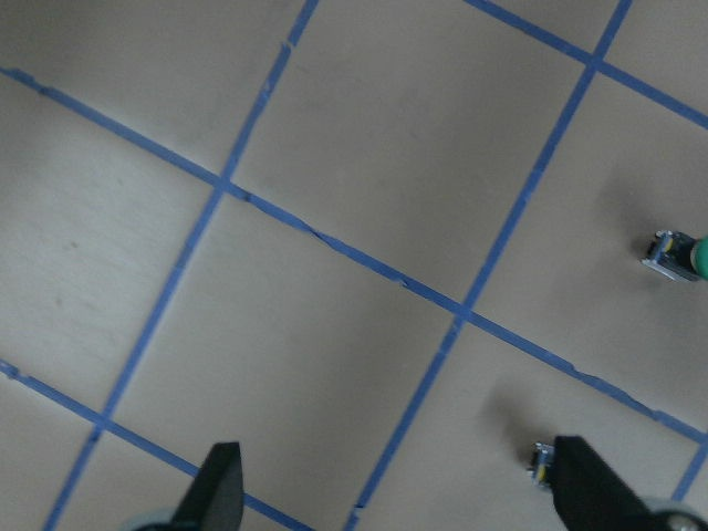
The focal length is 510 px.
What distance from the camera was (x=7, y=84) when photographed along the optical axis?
458 millimetres

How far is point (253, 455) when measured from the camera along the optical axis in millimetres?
461

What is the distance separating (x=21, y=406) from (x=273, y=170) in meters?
0.32

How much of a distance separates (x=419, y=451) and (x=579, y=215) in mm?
248

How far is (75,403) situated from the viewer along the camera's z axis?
0.47 m

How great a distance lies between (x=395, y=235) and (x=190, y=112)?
210 mm

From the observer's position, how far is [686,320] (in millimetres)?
440

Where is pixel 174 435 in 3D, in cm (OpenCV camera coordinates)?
(-16.4, 15.3, 46.3)

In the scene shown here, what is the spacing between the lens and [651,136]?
43.6 cm

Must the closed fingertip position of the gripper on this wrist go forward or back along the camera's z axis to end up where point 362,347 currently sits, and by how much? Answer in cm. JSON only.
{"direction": "forward", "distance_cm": 29.3}

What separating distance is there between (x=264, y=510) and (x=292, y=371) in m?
0.13

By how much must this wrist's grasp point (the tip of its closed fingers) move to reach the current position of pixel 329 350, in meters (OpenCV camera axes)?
(-0.036, 0.017, 0.294)

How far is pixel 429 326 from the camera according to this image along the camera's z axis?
45.0 cm

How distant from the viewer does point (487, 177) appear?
1.455ft

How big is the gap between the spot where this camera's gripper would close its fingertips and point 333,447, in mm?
316

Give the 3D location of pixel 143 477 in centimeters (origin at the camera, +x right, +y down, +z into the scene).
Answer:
(-19.3, 19.2, 46.5)

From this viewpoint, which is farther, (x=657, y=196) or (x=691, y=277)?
(x=657, y=196)

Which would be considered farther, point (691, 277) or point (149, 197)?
point (149, 197)

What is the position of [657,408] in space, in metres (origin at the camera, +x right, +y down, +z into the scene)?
(0.261, 0.124, 0.444)

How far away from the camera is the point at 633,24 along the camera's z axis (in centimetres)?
43.4

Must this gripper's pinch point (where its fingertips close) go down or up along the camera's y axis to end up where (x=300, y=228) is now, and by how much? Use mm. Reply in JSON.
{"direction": "up", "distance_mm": 90}

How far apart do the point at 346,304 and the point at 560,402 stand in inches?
8.03

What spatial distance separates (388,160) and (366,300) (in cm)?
12.3

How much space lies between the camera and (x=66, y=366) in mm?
465

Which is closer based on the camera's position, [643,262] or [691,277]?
[691,277]
